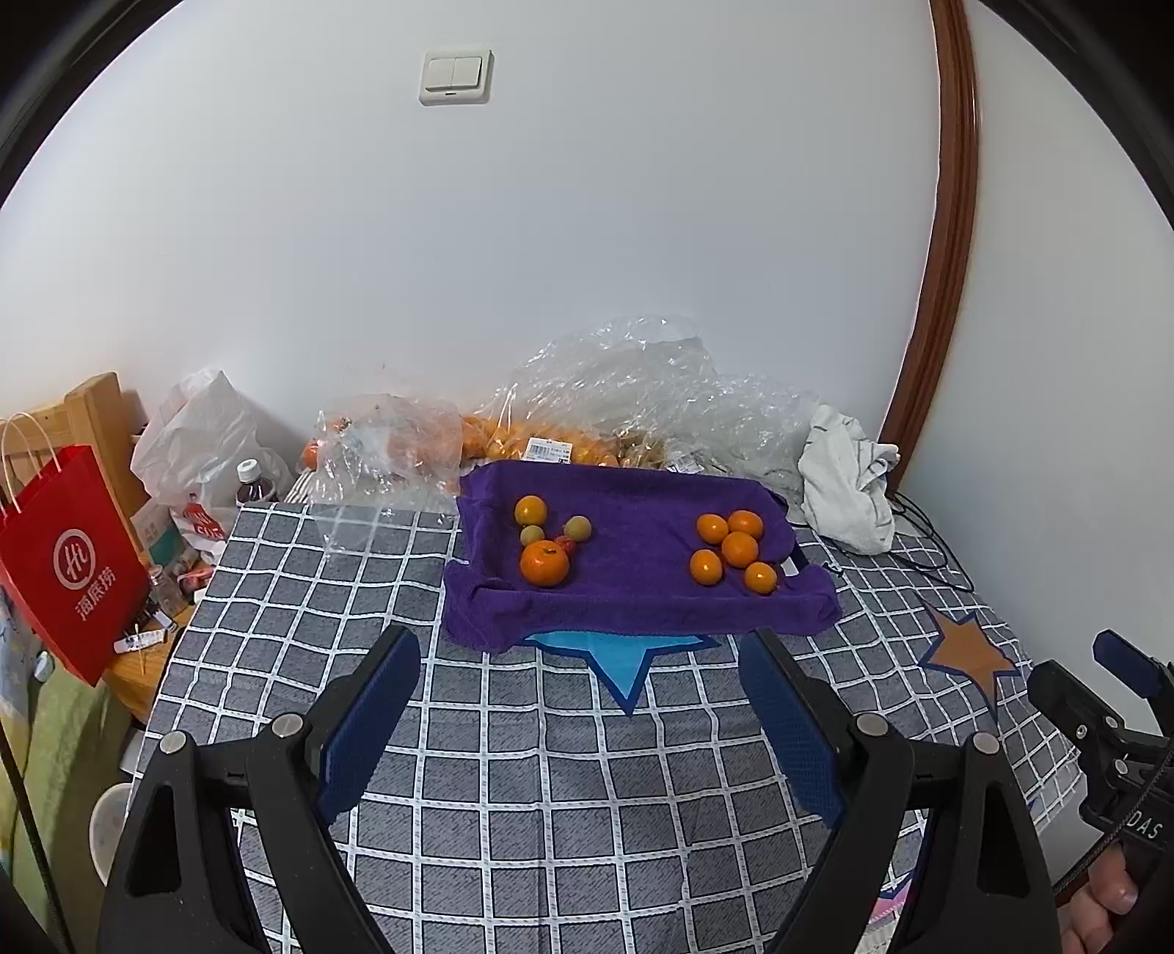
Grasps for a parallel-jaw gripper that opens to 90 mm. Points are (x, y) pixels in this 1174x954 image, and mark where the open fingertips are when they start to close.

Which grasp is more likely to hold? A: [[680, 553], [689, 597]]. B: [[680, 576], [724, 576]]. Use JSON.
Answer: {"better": "B", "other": "slips"}

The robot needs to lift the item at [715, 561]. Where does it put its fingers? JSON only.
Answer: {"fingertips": [[678, 565], [728, 585]]}

